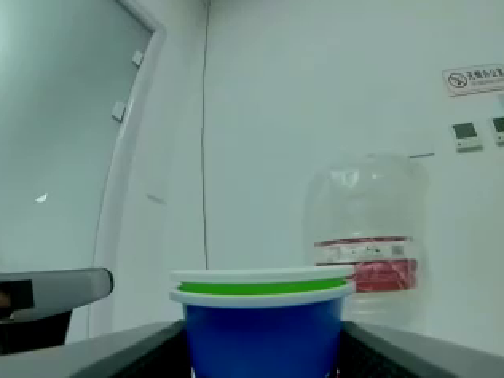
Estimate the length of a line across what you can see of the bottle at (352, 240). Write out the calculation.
Physical size ≈ 25.3 cm
Edge pixels: (303, 240), (423, 240)
Apparent size = 423 - 303 = 120 px
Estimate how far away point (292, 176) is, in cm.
81.3
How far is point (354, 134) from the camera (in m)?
0.759
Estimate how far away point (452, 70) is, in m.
0.663
